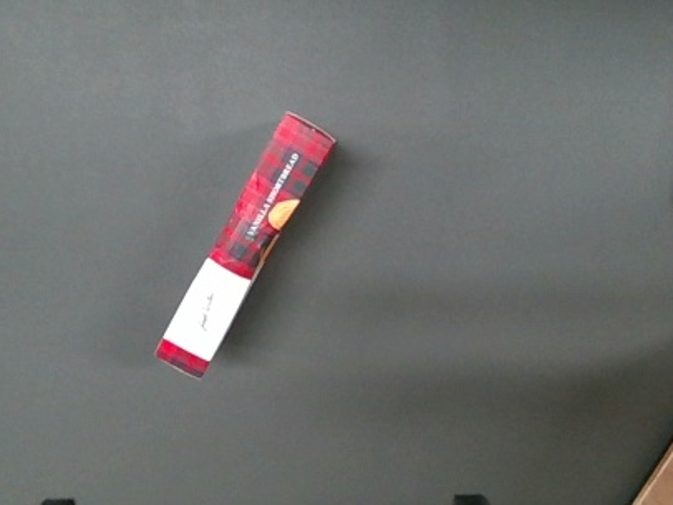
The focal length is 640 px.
From where this photo was taken, how far away is the surface at x=546, y=264? Answer in centimetres.
56.3 centimeters.
Depth of the surface at x=151, y=442 from the viewer? Answer in centimetres.
57.9 centimeters.
Determine whether the surface at x=125, y=68 is located at a distance greater than 82 centimeters from the camera. True or false?
False.
The surface at x=471, y=86 — depth? Answer in centimetres.
53.1 centimeters.
